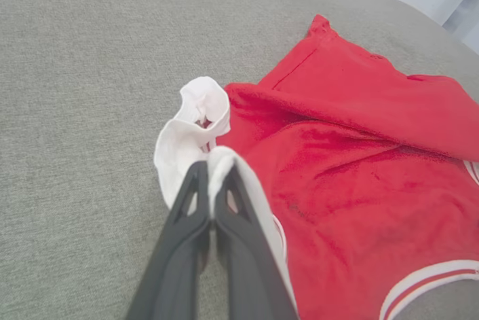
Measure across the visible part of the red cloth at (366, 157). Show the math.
Physical span ≈ 24.5 cm
Opposite edges: (287, 55), (460, 277)
Span in pixels = √((460 - 287)² + (277 - 55)²) = 281 px
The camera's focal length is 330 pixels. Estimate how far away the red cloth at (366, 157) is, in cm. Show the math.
Distance from the camera = focal length · physical span / span in pixels = 330 · 24.5 / 281 = 28.8 cm
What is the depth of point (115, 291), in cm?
17.5
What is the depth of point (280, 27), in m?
0.396
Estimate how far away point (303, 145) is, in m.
0.258
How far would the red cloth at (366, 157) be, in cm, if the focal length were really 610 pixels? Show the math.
Distance from the camera = focal length · physical span / span in pixels = 610 · 24.5 / 281 = 53.2 cm
